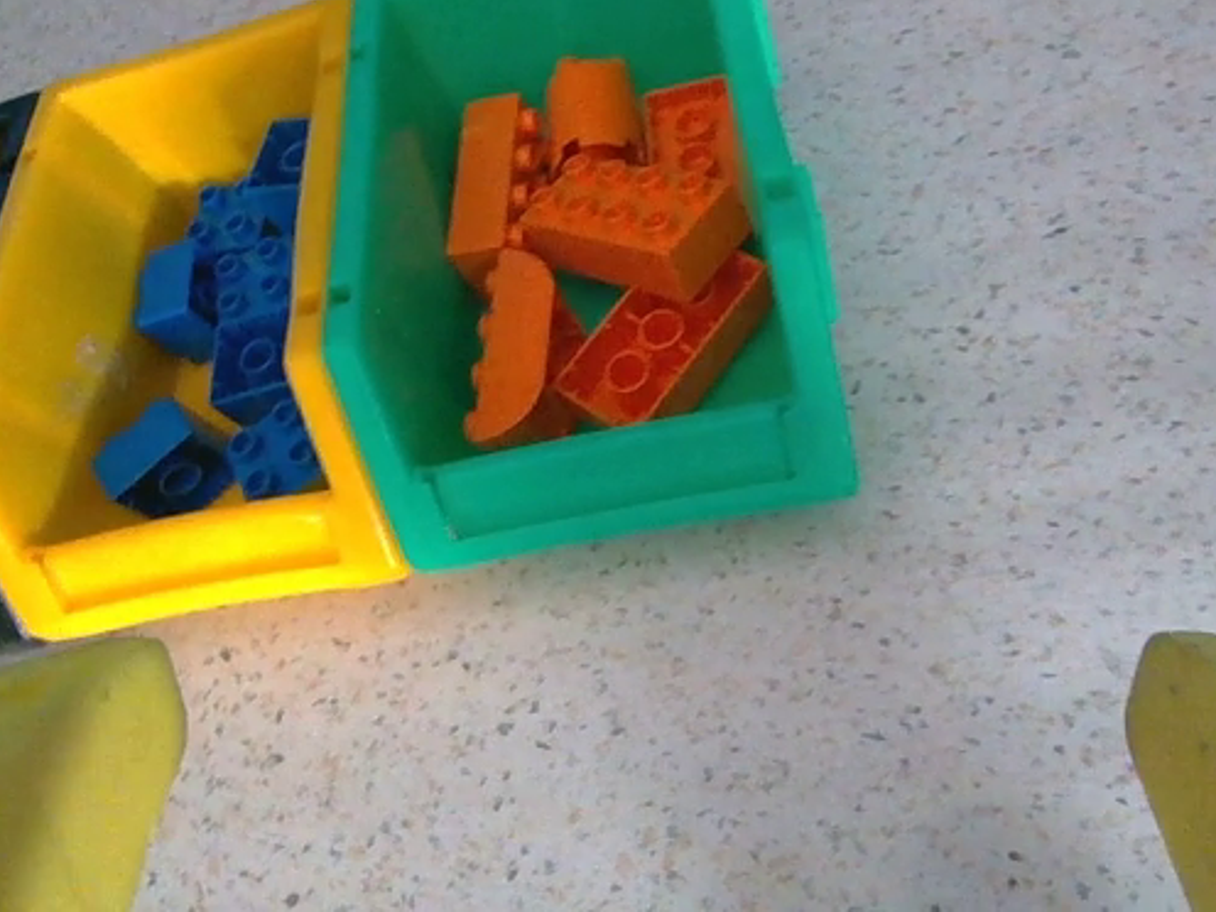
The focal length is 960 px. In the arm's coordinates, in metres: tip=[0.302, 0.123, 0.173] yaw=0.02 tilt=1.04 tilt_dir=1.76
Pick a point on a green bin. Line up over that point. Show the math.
Green bin: at (614, 484)
Spot straight below the gripper: (843, 831)
Offset right in the picture: about -0.043 m
Offset up in the picture: about 0.075 m
Picture right, in the arm's axes = (cos(yaw), sin(yaw)) = (cos(0.02), sin(0.02)) = (1.000, 0.020)
Picture up, in the arm's axes = (-sin(yaw), cos(yaw)) = (-0.020, 1.000)
Move = offset right * picture right + offset up * picture up = -0.043 * (1.000, 0.020) + 0.075 * (-0.020, 1.000) = (-0.044, 0.074) m
Target = tip + move = (0.302, 0.123) + (-0.044, 0.074) = (0.258, 0.197) m
Distance to move = sqrt((-0.044)^2 + 0.074^2) = 0.086 m
Lined up before moving (within 0.02 m)? 0.086 >= 0.02, so no
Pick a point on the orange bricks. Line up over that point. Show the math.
Orange bricks: at (614, 239)
Spot straight below the gripper: (843, 831)
Offset right in the picture: about -0.041 m
Offset up in the picture: about 0.147 m
Picture right, in the arm's axes = (cos(yaw), sin(yaw)) = (cos(0.02), sin(0.02)) = (1.000, 0.020)
Picture up, in the arm's axes = (-sin(yaw), cos(yaw)) = (-0.020, 1.000)
Move = offset right * picture right + offset up * picture up = -0.041 * (1.000, 0.020) + 0.147 * (-0.020, 1.000) = (-0.044, 0.146) m
Target = tip + move = (0.302, 0.123) + (-0.044, 0.146) = (0.258, 0.269) m
Distance to move = sqrt((-0.044)^2 + 0.146^2) = 0.152 m
Lined up before moving (within 0.02 m)? 0.152 >= 0.02, so no
